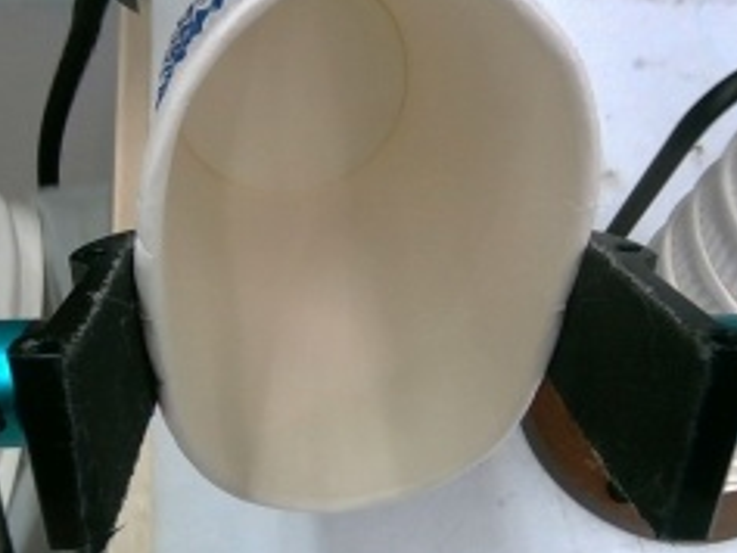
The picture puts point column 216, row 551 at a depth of 21.5 cm.
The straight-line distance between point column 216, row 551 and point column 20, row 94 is 115.5 cm.
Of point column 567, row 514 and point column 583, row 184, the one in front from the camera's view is point column 583, row 184.
